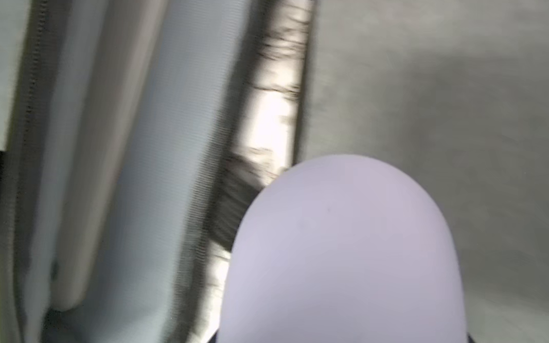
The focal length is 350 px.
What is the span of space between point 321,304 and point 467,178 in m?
0.105

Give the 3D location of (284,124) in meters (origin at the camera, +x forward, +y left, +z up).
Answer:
(0.201, -0.007, 0.026)

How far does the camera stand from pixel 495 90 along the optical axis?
13.4 cm

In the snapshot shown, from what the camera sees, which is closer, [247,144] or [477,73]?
[477,73]

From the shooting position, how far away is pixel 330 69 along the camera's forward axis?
16.0 cm

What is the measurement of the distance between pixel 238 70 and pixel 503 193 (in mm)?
148

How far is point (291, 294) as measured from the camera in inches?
2.65

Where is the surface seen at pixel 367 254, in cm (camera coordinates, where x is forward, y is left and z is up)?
(6.7, -1.9, -1.5)

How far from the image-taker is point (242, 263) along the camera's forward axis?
0.077 meters

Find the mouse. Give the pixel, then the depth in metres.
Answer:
(340,271), 0.066 metres

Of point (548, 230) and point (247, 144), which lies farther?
point (247, 144)

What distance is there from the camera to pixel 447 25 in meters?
0.142

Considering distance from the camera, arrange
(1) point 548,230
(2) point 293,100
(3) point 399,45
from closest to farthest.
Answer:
(1) point 548,230, (3) point 399,45, (2) point 293,100

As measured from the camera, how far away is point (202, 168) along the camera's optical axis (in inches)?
7.90

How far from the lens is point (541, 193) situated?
0.408 ft

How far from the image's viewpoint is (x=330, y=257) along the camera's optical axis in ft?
0.222
